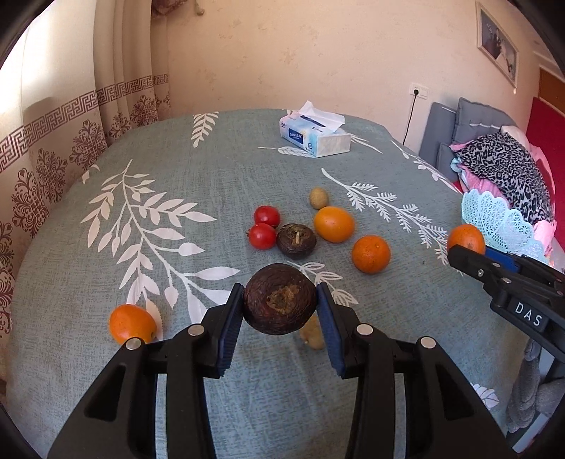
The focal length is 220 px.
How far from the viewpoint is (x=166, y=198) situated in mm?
268

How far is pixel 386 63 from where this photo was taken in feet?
2.911

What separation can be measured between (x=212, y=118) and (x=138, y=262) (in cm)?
40.7

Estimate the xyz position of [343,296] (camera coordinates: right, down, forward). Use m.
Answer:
(0.058, 0.057, 0.188)

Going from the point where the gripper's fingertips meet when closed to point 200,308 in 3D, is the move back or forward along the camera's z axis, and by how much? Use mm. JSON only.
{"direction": "forward", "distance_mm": 39}

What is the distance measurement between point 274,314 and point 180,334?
0.046 metres

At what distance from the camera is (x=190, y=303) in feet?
0.556

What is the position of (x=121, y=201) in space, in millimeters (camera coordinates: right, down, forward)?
(-234, -47, 256)

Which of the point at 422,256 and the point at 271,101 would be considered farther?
the point at 271,101

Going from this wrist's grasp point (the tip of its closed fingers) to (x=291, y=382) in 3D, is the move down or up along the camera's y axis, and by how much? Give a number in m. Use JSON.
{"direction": "down", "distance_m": 0.072}

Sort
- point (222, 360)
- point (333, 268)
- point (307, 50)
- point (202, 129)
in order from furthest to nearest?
point (307, 50) → point (202, 129) → point (333, 268) → point (222, 360)

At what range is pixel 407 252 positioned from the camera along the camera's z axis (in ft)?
0.746

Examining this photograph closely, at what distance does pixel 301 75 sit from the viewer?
0.925 meters

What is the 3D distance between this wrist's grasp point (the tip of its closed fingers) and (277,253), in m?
0.090

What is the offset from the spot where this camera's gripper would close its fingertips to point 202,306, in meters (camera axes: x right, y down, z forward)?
(-0.067, 0.028, 0.041)

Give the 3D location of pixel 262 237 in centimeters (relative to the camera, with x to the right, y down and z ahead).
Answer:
(-1.7, 0.4, 20.9)

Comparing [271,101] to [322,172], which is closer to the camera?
[322,172]

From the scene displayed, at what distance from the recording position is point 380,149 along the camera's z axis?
0.438 metres

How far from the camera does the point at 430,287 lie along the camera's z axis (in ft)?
0.630

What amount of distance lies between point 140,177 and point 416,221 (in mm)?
437

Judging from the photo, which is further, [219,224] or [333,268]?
[219,224]

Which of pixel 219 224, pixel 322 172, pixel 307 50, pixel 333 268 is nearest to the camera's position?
pixel 333 268

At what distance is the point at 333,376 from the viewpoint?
0.435ft

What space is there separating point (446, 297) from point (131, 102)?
96.4 cm

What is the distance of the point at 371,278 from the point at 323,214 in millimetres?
83

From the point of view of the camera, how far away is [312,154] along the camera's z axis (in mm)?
379

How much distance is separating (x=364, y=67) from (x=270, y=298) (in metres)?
1.361
